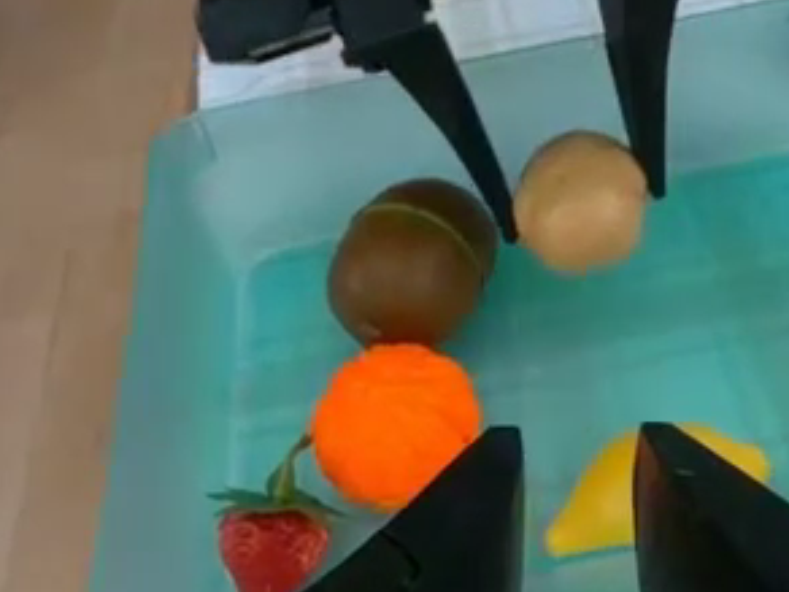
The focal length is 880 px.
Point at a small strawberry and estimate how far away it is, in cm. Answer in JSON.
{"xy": [274, 533], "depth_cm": 24.5}
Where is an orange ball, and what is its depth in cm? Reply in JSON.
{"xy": [395, 425], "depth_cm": 25.5}
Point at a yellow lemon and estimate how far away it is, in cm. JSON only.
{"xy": [593, 520], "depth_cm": 23.6}
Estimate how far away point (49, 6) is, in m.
0.497
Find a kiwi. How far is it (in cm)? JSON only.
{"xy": [414, 260], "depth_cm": 28.2}
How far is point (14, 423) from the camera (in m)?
0.318
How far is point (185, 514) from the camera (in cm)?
24.9
